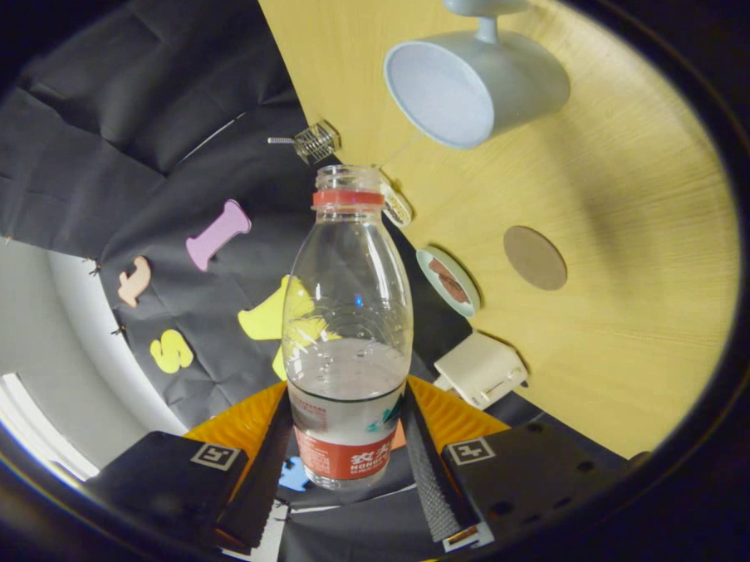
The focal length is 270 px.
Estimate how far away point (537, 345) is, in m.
0.367
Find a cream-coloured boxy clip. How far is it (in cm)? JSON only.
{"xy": [480, 368], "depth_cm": 50.1}
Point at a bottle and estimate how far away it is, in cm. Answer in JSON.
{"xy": [347, 303], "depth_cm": 10.1}
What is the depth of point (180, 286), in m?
0.854
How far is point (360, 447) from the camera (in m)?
0.100
